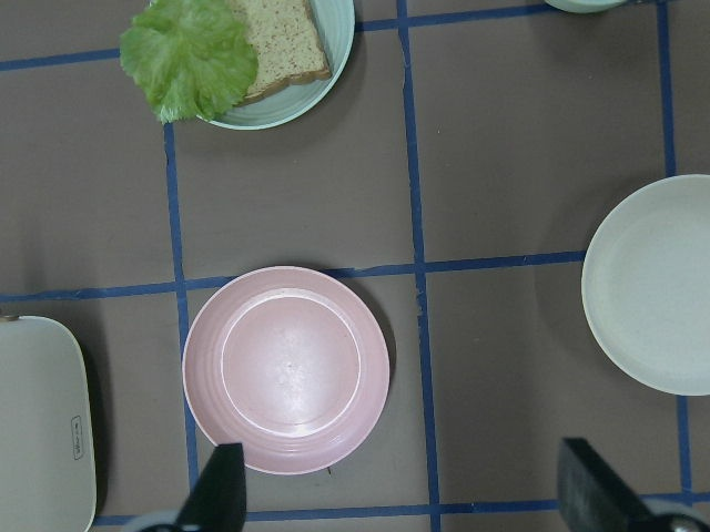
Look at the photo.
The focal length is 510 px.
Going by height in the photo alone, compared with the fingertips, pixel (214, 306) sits higher.
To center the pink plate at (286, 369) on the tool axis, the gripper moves 8.7 cm to the left and 8.5 cm down.
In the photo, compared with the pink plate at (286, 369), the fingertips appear lower.
